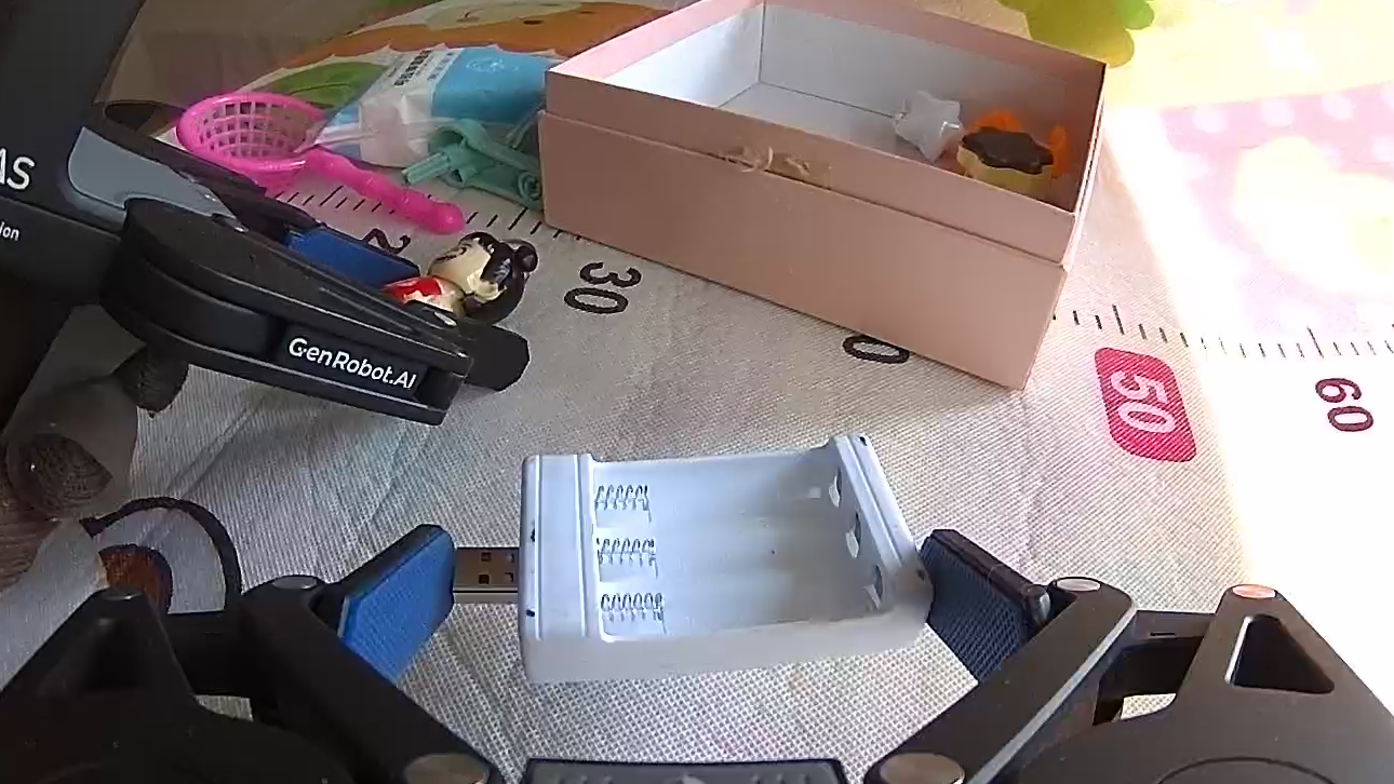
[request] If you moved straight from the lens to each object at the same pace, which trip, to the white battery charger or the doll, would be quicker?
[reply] The white battery charger
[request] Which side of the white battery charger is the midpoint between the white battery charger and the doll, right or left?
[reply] Left
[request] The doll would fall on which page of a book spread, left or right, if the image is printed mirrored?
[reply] Right
